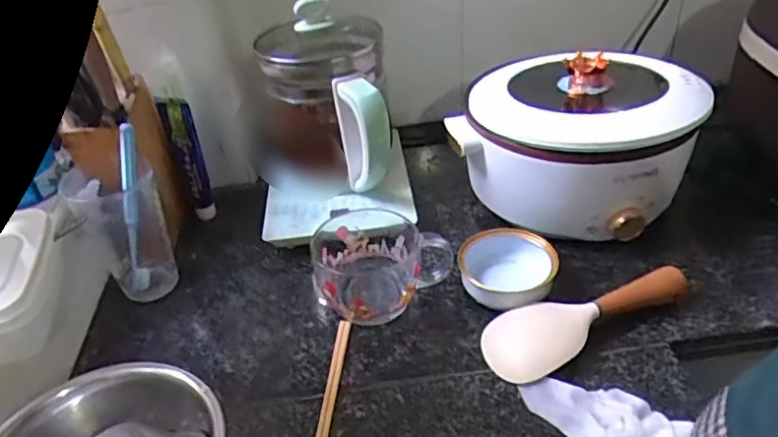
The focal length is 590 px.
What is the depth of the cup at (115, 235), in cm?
64.6
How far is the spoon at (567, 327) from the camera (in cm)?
56.5
